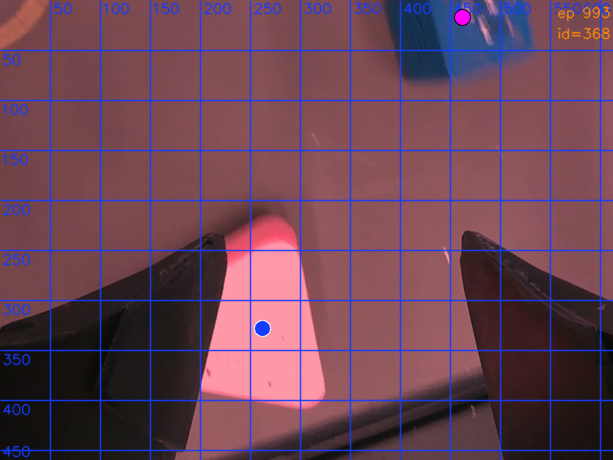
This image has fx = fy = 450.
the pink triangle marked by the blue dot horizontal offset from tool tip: Left by 1.9 inches
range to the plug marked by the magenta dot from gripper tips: 6.3 inches
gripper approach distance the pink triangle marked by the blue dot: 1.1 inches
